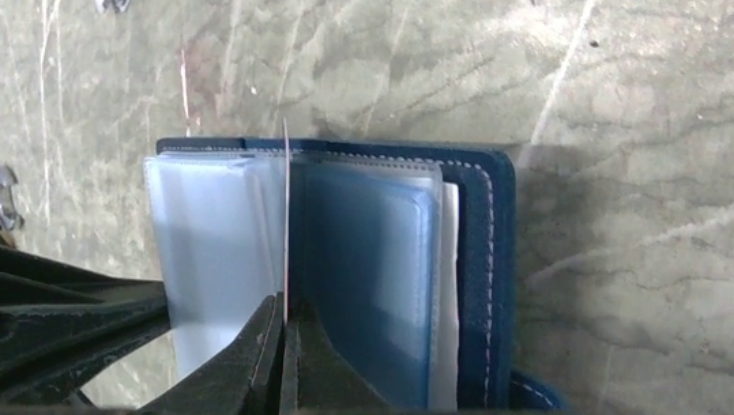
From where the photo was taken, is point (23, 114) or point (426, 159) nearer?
point (426, 159)

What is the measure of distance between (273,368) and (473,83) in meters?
0.071

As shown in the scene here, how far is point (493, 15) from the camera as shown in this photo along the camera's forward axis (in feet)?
0.394

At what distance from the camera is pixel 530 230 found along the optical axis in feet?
0.400

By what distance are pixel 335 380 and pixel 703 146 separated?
6.8cm

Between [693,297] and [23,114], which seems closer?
[693,297]

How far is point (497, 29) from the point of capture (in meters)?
0.120

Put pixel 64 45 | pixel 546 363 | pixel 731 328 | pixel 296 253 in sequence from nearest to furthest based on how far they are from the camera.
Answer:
pixel 731 328
pixel 546 363
pixel 296 253
pixel 64 45

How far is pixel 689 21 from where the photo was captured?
0.318 feet

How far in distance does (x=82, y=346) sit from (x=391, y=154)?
0.415 feet

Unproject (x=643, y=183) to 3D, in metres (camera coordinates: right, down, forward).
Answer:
(0.047, -0.004, 0.106)

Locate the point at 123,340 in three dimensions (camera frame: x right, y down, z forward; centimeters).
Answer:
(-8.6, 4.7, 19.9)

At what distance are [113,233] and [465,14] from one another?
224mm

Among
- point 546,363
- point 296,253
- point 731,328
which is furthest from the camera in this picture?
point 296,253

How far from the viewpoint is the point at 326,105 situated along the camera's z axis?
15.9cm

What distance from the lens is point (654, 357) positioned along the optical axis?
0.109 metres

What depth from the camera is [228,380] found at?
0.088 m

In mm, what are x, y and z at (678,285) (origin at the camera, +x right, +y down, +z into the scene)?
(52, 13, 104)

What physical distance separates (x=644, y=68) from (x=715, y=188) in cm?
2.2

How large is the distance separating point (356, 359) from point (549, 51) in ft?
0.278

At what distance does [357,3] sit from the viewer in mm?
145

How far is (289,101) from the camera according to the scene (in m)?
0.169

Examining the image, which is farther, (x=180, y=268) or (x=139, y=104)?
(x=139, y=104)
